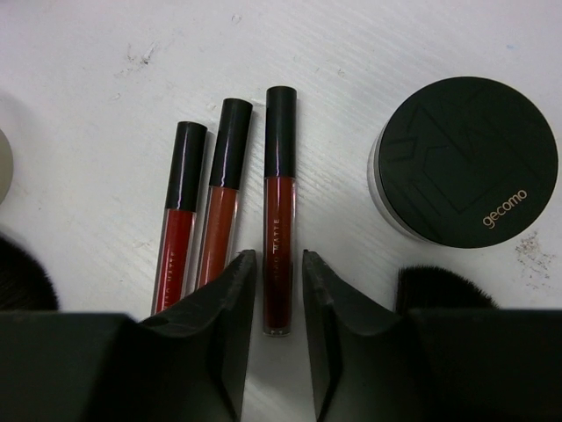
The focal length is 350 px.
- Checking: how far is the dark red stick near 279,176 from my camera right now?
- Estimated at 0.143 m.
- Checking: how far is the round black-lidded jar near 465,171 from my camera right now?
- Estimated at 0.122 m.
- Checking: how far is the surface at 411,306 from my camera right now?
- Estimated at 0.140 m.
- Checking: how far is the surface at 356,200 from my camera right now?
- Estimated at 0.150 m.
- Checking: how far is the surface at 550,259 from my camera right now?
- Estimated at 0.142 m.
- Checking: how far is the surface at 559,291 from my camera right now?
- Estimated at 0.141 m.
